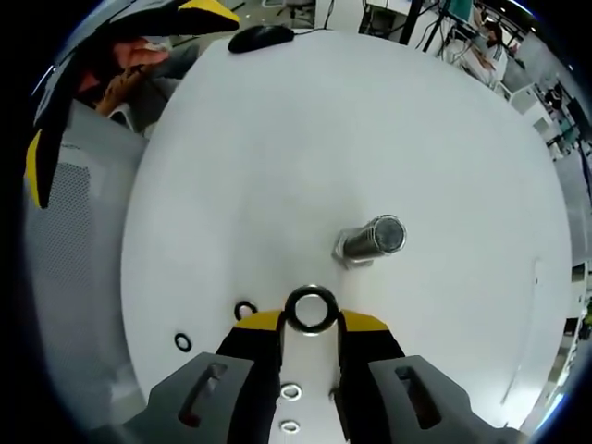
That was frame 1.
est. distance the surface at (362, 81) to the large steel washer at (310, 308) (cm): 25.5
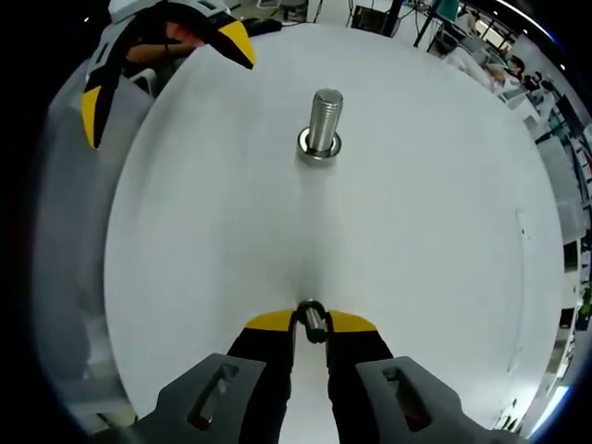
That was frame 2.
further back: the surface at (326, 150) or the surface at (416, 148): surface at (416, 148)
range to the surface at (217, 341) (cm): 12.3
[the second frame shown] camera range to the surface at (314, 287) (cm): 13.8
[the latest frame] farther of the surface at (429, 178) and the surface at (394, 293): surface at (429, 178)
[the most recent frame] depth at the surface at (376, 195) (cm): 15.9
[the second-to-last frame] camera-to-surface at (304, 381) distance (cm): 12.1
